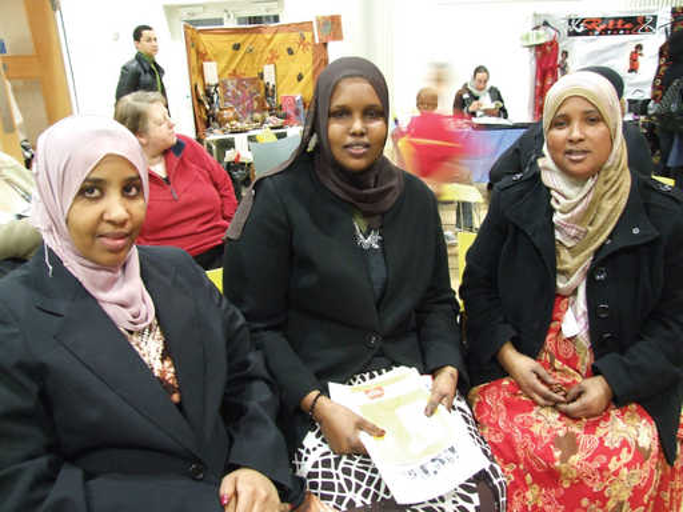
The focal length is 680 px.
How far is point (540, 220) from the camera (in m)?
1.445
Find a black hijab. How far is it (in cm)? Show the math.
Location: (327, 168)
Edge pixels: (238, 238), (367, 60)
Span in pixels = √((367 − 238)² + (238 − 60)²) = 220 px
Real span ≈ 45.3 cm
Distance from the camera = focal length × real span / span in pixels = 680 × 45.3 / 220 = 140.0 cm
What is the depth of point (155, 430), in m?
1.105
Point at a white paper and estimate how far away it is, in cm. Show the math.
Location: (412, 436)
Edge pixels: (364, 383), (456, 486)
Span in pixels = √((456 − 364)² + (486 − 383)²) = 138 px
Real span ≈ 24.7 cm
Distance from the camera = focal length × real span / span in pixels = 680 × 24.7 / 138 = 121.7 cm
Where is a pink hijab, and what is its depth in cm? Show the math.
Location: (58, 196)
Edge pixels: (66, 119), (119, 327)
Span in pixels = √((119 − 66)² + (327 − 119)²) = 215 px
Real span ≈ 35.0 cm
Distance from the camera = focal length × real span / span in pixels = 680 × 35.0 / 215 = 110.7 cm
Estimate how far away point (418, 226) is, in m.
1.469
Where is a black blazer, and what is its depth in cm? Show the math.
Location: (335, 286)
Edge pixels: (228, 240), (458, 339)
Span in pixels = √((458 − 228)² + (339 − 240)²) = 250 px
Real span ≈ 51.4 cm
Distance from the camera = focal length × real span / span in pixels = 680 × 51.4 / 250 = 139.8 cm
